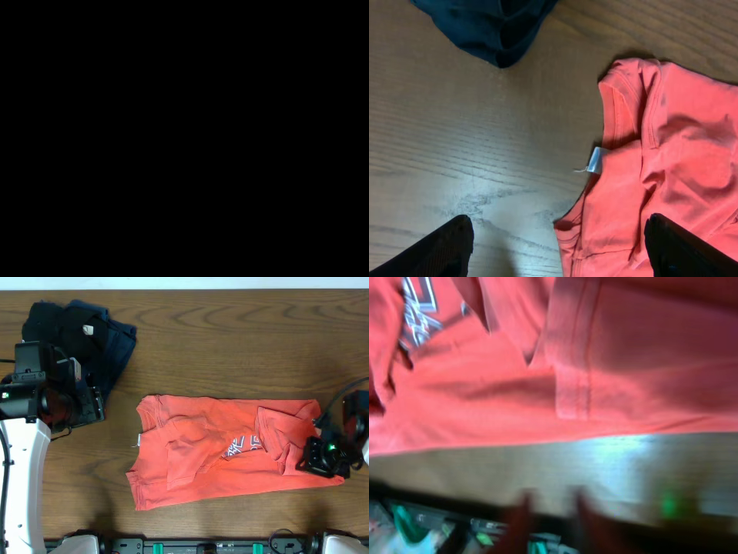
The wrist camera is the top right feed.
Looking at this frame, should the TCP go left to align with the small white label at (594, 160)? No
